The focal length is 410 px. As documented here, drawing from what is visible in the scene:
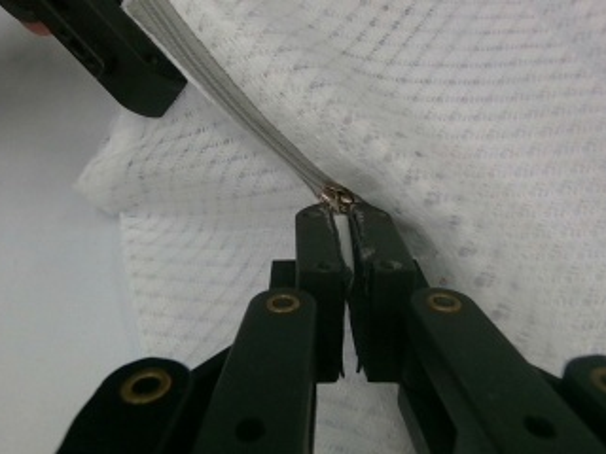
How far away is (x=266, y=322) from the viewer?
0.064m

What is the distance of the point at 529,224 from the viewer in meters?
0.113

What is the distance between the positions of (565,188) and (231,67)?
0.096 meters

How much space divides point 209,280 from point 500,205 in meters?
0.095

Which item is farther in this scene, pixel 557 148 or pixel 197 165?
pixel 197 165

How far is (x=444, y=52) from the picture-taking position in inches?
5.49

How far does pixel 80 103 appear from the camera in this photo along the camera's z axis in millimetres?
203

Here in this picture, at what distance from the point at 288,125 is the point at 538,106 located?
8.0cm

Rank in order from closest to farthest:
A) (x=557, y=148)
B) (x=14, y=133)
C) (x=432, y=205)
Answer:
(x=432, y=205) → (x=557, y=148) → (x=14, y=133)

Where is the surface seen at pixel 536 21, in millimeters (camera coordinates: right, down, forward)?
(77, -68, 132)

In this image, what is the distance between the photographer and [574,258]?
10.7 cm

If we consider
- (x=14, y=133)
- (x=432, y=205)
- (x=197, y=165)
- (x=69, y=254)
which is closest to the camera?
(x=432, y=205)

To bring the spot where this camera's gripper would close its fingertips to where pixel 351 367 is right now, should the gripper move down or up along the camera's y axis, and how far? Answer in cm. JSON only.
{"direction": "down", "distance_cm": 2.7}

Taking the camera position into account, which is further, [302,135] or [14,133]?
[14,133]

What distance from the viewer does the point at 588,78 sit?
0.396 ft

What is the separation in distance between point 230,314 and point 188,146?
0.058m

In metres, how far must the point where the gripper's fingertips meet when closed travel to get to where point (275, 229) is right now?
0.028

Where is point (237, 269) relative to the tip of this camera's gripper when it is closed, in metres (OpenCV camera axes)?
(-0.033, 0.007, 0.022)

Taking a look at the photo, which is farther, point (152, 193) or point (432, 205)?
point (152, 193)

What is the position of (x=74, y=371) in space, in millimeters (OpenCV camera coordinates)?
(-81, 51, 148)

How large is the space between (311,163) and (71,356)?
117mm

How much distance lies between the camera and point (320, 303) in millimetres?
75

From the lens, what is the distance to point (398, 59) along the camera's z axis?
0.142m

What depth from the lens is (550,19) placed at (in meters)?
0.131

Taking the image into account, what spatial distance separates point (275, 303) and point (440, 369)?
28 millimetres

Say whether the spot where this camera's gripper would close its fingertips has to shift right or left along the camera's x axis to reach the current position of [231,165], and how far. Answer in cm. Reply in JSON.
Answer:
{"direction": "left", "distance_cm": 3.4}

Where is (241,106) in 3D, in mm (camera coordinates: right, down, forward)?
(-15, -30, 102)
